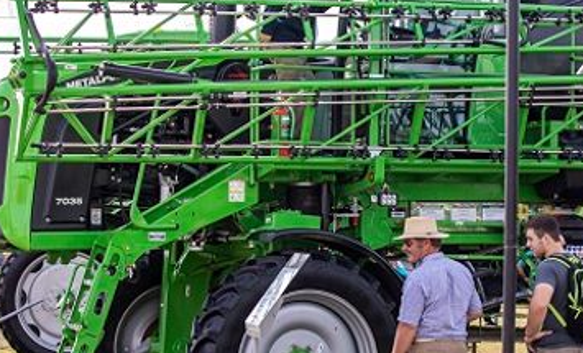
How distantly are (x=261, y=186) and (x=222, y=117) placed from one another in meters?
0.64

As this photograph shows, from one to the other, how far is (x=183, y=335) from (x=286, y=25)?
262 cm

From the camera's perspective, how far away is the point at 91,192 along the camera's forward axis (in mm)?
12824

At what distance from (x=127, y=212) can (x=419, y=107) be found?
2.26m

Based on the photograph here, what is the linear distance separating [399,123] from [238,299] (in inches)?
81.8

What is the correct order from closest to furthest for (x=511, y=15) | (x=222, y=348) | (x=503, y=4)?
(x=511, y=15) < (x=222, y=348) < (x=503, y=4)

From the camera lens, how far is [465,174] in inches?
510

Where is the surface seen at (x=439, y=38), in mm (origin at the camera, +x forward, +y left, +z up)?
(13222, -1087, 1015)

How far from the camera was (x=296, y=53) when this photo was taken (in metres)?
11.8

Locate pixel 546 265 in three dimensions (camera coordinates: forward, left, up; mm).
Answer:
(11285, -1605, -559)

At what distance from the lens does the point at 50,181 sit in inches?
497

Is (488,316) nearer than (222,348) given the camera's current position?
No

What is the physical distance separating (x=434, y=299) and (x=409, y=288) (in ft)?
0.54

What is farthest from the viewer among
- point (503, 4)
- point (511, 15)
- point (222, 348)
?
point (503, 4)

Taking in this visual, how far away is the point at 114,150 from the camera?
1202cm

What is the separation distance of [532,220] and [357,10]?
7.45 feet

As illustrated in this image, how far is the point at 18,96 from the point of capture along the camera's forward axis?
12.5m

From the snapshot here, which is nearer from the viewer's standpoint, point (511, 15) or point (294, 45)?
point (511, 15)

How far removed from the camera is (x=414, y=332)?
10.8m

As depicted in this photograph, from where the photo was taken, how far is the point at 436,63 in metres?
13.3

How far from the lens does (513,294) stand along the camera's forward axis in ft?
27.5

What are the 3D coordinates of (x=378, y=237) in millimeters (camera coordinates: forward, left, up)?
(12722, -617, -430)

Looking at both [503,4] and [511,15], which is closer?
[511,15]
